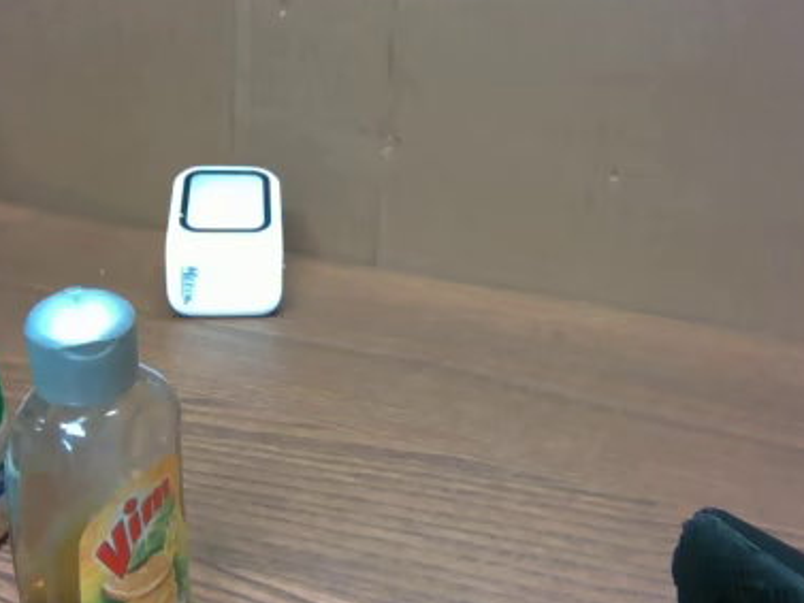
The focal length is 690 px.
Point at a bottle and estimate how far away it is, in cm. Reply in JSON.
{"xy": [94, 484], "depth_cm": 21.3}
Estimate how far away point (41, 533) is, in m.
0.220
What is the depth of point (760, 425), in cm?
45.0
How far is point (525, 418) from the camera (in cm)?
44.5
